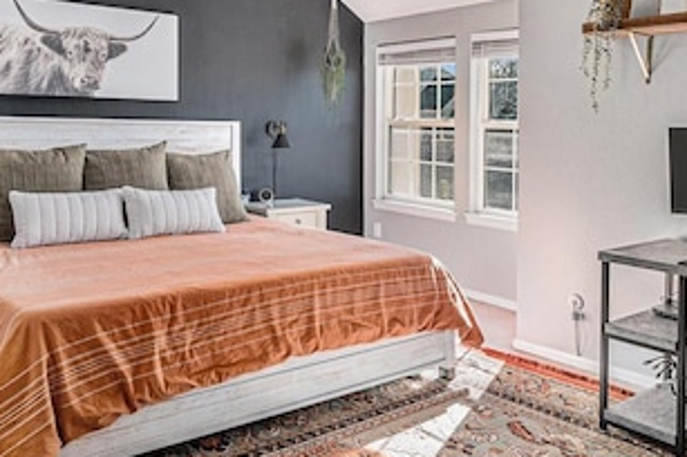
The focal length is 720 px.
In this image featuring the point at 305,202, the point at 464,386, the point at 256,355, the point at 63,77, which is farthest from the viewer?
the point at 305,202

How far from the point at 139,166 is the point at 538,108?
2.37 meters

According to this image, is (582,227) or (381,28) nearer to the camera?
(582,227)

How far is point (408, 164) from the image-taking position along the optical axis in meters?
6.03

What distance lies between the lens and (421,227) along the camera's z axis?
5812mm

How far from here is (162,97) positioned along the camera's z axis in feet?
16.2

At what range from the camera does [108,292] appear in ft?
8.81

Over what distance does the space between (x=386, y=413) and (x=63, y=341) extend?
4.73ft

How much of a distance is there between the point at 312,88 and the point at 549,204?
102 inches

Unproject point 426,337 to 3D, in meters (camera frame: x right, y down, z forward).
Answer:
(0.40, 0.51, 3.54)

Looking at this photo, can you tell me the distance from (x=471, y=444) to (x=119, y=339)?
142 centimetres

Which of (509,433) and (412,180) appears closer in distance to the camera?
(509,433)

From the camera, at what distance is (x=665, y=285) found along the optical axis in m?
3.41

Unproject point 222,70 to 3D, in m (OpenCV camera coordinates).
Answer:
(-0.89, -1.18, 5.28)

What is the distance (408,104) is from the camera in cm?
598

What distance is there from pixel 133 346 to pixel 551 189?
7.78 ft

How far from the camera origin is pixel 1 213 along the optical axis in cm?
381

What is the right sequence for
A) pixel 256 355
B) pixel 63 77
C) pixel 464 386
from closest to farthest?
pixel 256 355, pixel 464 386, pixel 63 77

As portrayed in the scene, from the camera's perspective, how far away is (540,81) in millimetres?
3893

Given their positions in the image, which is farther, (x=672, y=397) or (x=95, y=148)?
(x=95, y=148)

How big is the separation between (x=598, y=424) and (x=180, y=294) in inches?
71.5

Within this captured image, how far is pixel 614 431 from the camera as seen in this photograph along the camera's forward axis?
3.07m

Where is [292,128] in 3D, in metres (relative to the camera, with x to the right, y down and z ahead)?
(-0.41, -0.81, 5.77)
